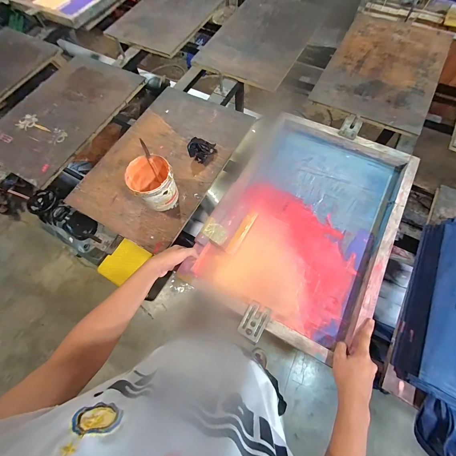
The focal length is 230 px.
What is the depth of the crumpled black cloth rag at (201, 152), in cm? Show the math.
Edges: (188, 142), (215, 153)
Real span ≈ 9.5 cm
Apparent span = √((215 − 188)² + (153 − 142)²) = 29 px
Depth = focal length × real span ÷ apparent span = 230 × 9.5 ÷ 29 = 75.3 cm
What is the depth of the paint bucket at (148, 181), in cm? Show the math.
Edges: (155, 154), (155, 211)
Real span ≈ 16.5 cm
Apparent span = 211 − 154 = 57 px
Depth = focal length × real span ÷ apparent span = 230 × 16.5 ÷ 57 = 66.6 cm
